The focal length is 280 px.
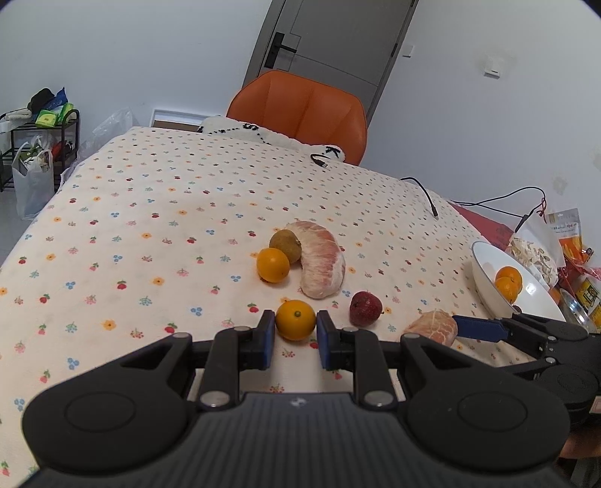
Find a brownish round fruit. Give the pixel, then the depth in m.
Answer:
(285,246), 0.219 m

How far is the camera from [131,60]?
1.107 metres

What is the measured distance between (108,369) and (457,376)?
0.097 meters

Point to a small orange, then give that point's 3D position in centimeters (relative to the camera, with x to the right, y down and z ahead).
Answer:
(295, 320), at (-0.2, 3.9, 15.5)

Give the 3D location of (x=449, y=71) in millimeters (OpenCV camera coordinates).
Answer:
(798, -945, 1090)

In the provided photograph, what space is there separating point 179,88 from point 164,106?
13.9 centimetres

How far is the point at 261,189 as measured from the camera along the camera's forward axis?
0.334 metres

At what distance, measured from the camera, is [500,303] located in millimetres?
243

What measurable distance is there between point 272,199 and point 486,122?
1.172 metres

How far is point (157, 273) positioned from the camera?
0.573ft

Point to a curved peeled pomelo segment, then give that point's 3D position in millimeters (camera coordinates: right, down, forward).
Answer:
[322,258], at (20, 6, 226)

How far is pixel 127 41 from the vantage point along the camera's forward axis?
102.0 centimetres

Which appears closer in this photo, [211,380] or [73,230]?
[211,380]

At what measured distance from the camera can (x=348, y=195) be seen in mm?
414

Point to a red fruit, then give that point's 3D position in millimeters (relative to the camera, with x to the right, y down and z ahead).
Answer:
[366, 308], at (48, 41, 190)

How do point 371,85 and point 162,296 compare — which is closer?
point 162,296

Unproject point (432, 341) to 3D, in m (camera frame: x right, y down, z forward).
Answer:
(0.050, 0.034, 0.092)

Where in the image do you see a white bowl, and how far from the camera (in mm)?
(526, 297), 329 mm

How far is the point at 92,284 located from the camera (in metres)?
0.145

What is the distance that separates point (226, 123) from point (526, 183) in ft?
3.627

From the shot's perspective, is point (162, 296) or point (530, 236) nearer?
point (162, 296)

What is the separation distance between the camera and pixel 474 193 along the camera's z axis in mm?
1016
